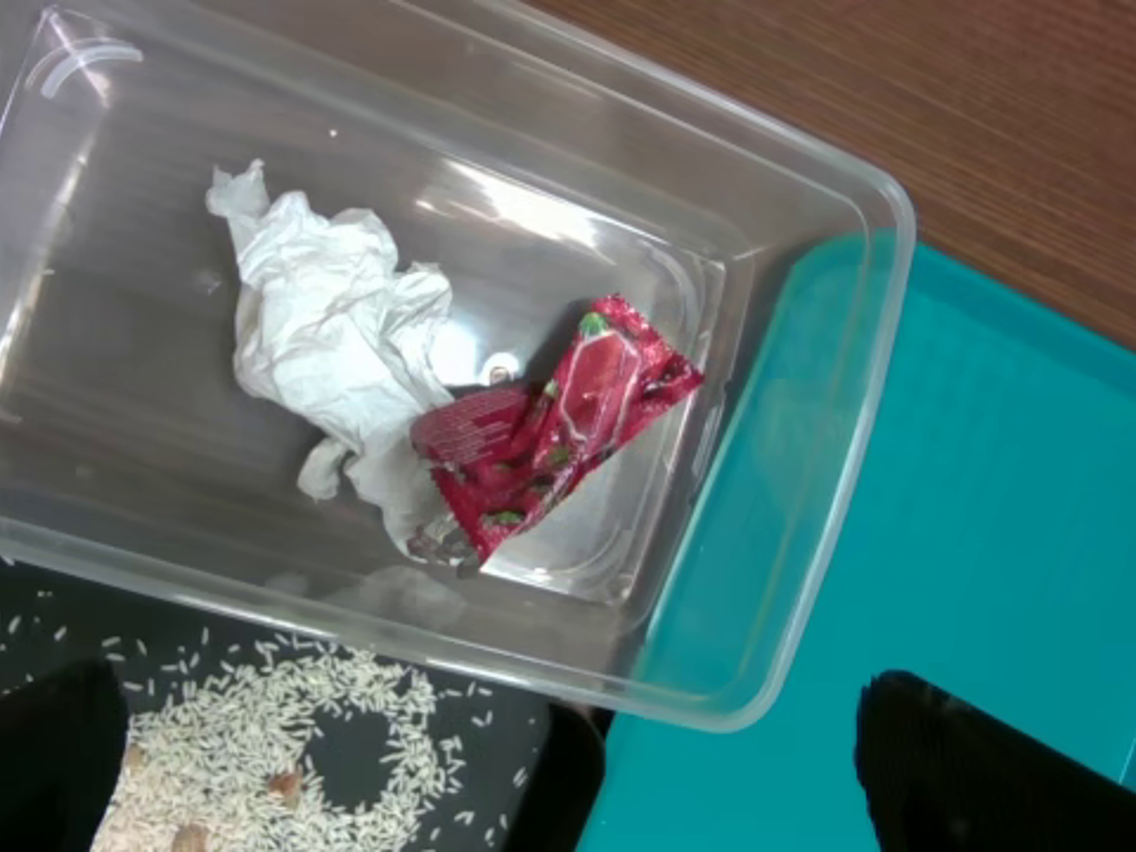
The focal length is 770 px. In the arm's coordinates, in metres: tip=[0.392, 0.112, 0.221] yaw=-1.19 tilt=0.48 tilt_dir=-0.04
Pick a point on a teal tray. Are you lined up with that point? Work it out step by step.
Teal tray: pixel (1042, 566)
Where the gripper would land: (383, 506)
Offset right in the image ≈ 0.331 m
Offset up in the image ≈ -0.040 m
Image right, in the arm's axes = (cos(yaw), sin(yaw)) = (cos(-1.19), sin(-1.19)) = (0.372, -0.928)
Image up, in the arm's axes = (-sin(yaw), cos(yaw)) = (0.928, 0.372)
Move = offset right · image right + offset up · image up = 0.331 · (0.372, -0.928) + (-0.040) · (0.928, 0.372) = (0.086, -0.322) m
New position = tip + move = (0.392, 0.112) + (0.086, -0.322) = (0.478, -0.210) m
Length of the move = √(0.086² + (-0.322)²) = 0.333 m
Lined up (within 0.02 m)? 0.333 ≥ 0.02, so no
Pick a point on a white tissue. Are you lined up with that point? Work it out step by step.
White tissue: pixel (337, 318)
Where the gripper would land: (383, 506)
Offset right in the image ≈ -0.018 m
Offset up in the image ≈ 0.068 m
Image right, in the arm's axes = (cos(yaw), sin(yaw)) = (cos(-1.19), sin(-1.19)) = (0.372, -0.928)
Image up, in the arm's axes = (-sin(yaw), cos(yaw)) = (0.928, 0.372)
Move = offset right · image right + offset up · image up = -0.018 · (0.372, -0.928) + 0.068 · (0.928, 0.372) = (0.056, 0.042) m
New position = tip + move = (0.392, 0.112) + (0.056, 0.042) = (0.448, 0.154) m
Length of the move = √(0.056² + 0.042²) = 0.070 m
Lined up (within 0.02 m)? 0.070 ≥ 0.02, so no
